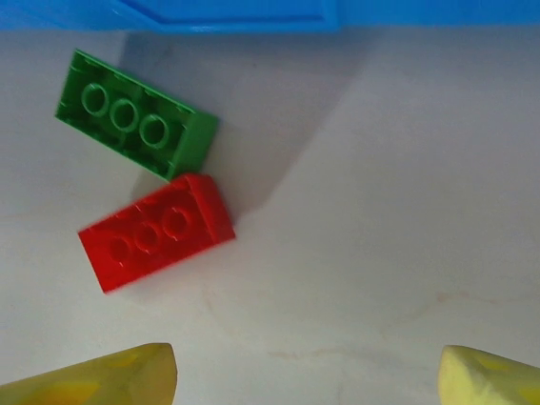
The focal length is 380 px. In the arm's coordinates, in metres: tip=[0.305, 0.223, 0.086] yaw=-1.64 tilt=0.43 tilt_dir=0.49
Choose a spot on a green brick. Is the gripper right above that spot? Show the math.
Green brick: pixel (166, 135)
Spot straight below the gripper: (346, 289)
Error right in the picture ≈ -0.072 m
Error up in the picture ≈ 0.065 m
Picture right, in the arm's axes = (cos(yaw), sin(yaw)) = (cos(-1.64), sin(-1.64)) = (-0.069, -0.998)
Picture up, in the arm's axes = (-sin(yaw), cos(yaw)) = (0.998, -0.069)
Move = error right × picture right + error up × picture up = -0.072 × (-0.069, -0.998) + 0.065 × (0.998, -0.069) = (0.070, 0.067) m
Target = tip + move = (0.305, 0.223) + (0.070, 0.067) = (0.375, 0.290) m
Distance to move = √(0.070² + 0.067²) = 0.097 m
Lined up (within 0.02 m)? 0.097 ≥ 0.02, so no
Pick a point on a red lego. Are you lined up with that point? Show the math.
Red lego: pixel (181, 219)
Spot straight below the gripper: (346, 289)
Error right in the picture ≈ -0.067 m
Error up in the picture ≈ 0.030 m
Picture right, in the arm's axes = (cos(yaw), sin(yaw)) = (cos(-1.64), sin(-1.64)) = (-0.069, -0.998)
Picture up, in the arm's axes = (-sin(yaw), cos(yaw)) = (0.998, -0.069)
Move = error right × picture right + error up × picture up = -0.067 × (-0.069, -0.998) + 0.030 × (0.998, -0.069) = (0.035, 0.065) m
Target = tip + move = (0.305, 0.223) + (0.035, 0.065) = (0.340, 0.288) m
Distance to move = √(0.035² + 0.065²) = 0.074 m
Lined up (within 0.02 m)? 0.074 ≥ 0.02, so no
